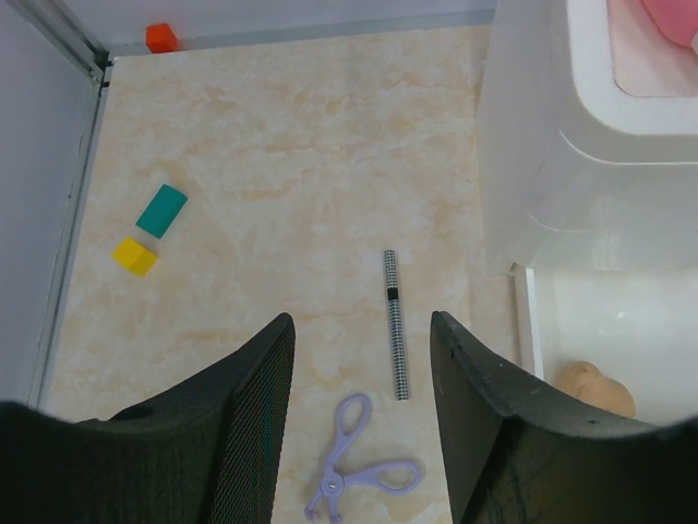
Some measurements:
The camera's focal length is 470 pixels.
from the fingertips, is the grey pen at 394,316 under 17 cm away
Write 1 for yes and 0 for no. 0
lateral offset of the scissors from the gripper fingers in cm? left by 2
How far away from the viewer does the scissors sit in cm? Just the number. 36
